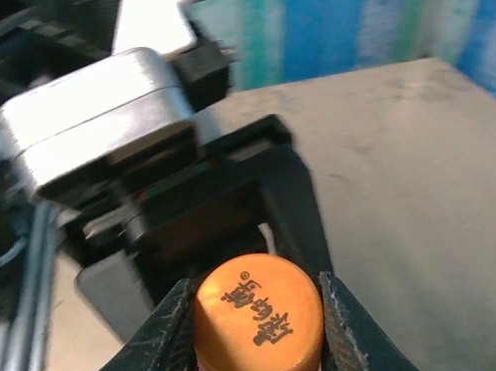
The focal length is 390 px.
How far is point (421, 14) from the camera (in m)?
0.784
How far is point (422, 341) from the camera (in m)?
0.370
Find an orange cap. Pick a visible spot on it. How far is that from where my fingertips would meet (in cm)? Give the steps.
Where the fingertips would meet: pixel (259, 298), depth ≈ 9.6 cm
Orange cap: pixel (258, 317), depth ≈ 7.8 cm
Ahead = object depth - fingertip depth = 7.8 - 9.6 = -1.8 cm
Right of the fingertips ≈ 0.0 cm
Down from the fingertips ≈ -0.2 cm
Total distance = sqrt(ahead^2 + right^2 + down^2) = sqrt((-1.8)^2 + 0.0^2 + (-0.2)^2) = 1.8 cm
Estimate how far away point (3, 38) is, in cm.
19.6
